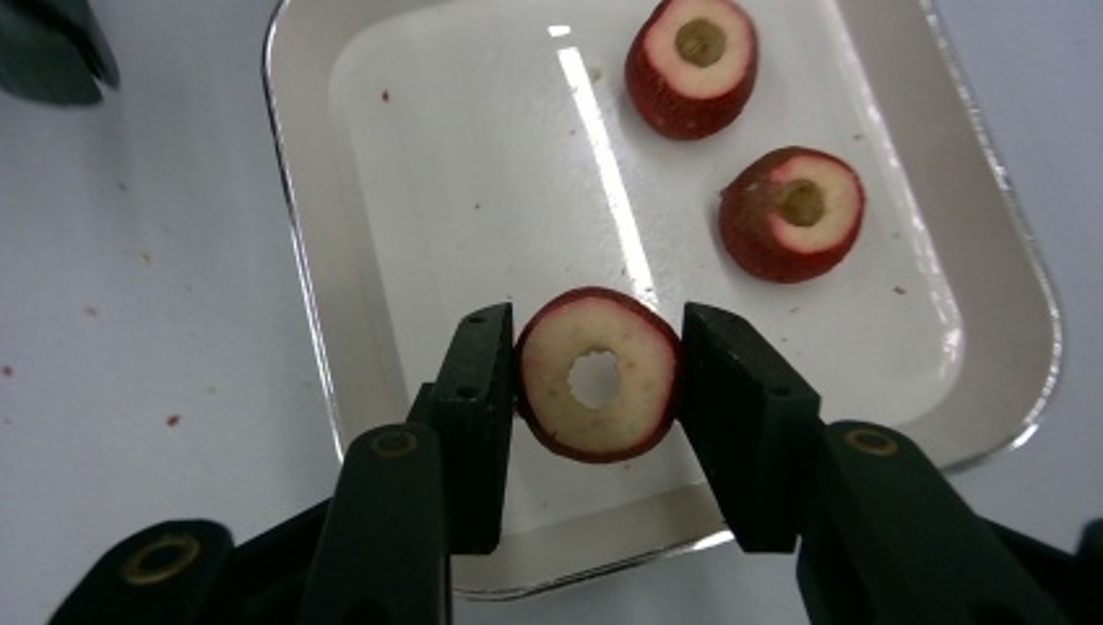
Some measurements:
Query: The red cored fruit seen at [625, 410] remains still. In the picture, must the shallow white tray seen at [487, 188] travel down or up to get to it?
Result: down
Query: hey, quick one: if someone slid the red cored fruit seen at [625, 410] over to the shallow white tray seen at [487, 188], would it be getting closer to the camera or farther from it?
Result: farther
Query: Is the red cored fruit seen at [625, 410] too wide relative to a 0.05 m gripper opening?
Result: No
